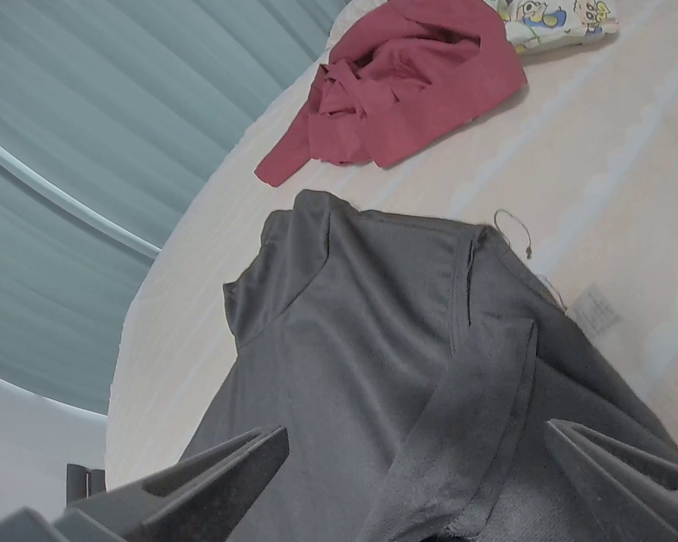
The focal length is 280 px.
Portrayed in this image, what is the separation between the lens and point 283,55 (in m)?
1.230

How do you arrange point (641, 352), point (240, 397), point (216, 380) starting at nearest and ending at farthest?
point (641, 352), point (240, 397), point (216, 380)

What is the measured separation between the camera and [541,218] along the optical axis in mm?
137

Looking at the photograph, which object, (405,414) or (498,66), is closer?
(405,414)

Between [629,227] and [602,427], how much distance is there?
104 mm

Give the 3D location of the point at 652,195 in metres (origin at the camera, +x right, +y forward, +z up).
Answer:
(0.167, 0.091, 0.047)

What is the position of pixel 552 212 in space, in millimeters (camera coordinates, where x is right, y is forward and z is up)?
(123, 133, 37)

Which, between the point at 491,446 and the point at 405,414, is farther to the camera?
the point at 405,414

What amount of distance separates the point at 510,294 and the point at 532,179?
86mm

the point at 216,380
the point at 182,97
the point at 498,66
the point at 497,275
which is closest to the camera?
the point at 497,275

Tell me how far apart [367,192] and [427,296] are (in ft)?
0.460

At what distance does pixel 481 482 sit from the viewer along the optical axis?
3.67 inches

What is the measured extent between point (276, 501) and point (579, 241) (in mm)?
263

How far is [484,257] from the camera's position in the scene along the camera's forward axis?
0.146 meters

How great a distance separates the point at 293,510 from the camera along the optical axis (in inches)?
6.19

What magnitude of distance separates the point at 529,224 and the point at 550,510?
15.0 cm

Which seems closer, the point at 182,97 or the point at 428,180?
the point at 428,180

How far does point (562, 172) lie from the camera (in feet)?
0.452

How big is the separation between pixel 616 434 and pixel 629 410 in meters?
0.012

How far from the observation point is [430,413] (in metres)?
0.127

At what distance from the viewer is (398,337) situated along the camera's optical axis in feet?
0.531

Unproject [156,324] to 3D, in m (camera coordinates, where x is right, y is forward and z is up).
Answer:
(-0.467, 0.669, -0.125)

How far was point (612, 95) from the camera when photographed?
5.05 inches
